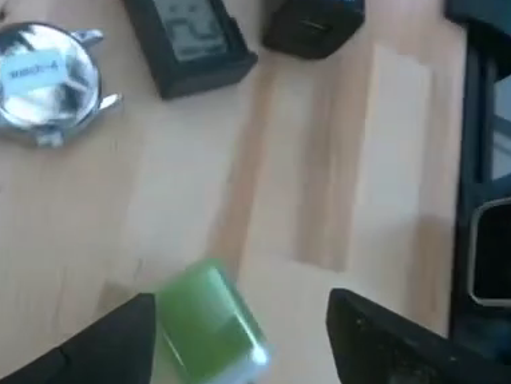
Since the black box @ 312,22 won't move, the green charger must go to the right in the image to meet it.
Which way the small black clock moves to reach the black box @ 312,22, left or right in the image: right.
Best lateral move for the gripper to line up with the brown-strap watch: left.
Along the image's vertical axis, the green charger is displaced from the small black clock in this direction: down.
